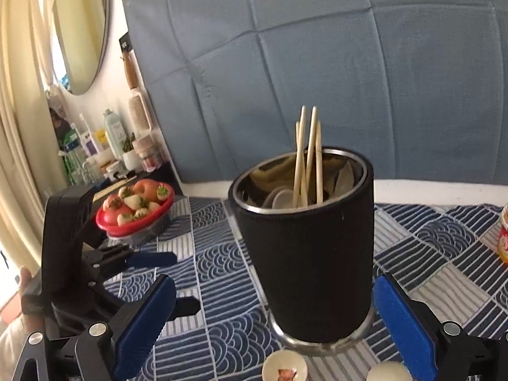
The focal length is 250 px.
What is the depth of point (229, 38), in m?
0.402
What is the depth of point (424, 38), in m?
0.262
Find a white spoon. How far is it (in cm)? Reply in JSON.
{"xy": [289, 362], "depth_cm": 19.6}
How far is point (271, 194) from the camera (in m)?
0.222
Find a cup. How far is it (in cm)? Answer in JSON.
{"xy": [312, 256], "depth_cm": 15.2}
